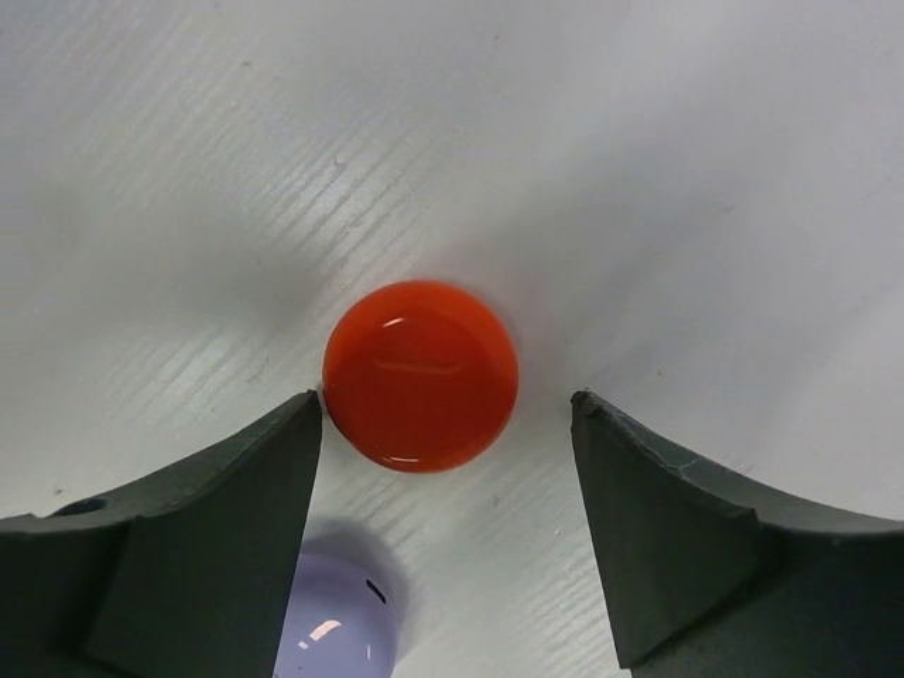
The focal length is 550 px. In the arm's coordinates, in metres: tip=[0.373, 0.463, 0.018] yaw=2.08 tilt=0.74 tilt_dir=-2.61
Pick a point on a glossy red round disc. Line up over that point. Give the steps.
Glossy red round disc: pixel (420, 375)
Spot straight below the gripper: (445, 403)
Gap right in the picture ≈ -0.005 m
Gap up in the picture ≈ 0.011 m
Picture right, in the arm's axes = (cos(yaw), sin(yaw)) = (cos(2.08), sin(2.08)) = (-0.487, 0.873)
Picture up, in the arm's axes = (-sin(yaw), cos(yaw)) = (-0.873, -0.487)
Move = gap right × picture right + gap up × picture up = -0.005 × (-0.487, 0.873) + 0.011 × (-0.873, -0.487) = (-0.007, -0.010) m
New position = tip + move = (0.373, 0.463) + (-0.007, -0.010) = (0.366, 0.453) m
Length of the move = √((-0.007)² + (-0.010)²) = 0.012 m
Lined up already (within 0.02 m)? 0.012 < 0.02, so yes
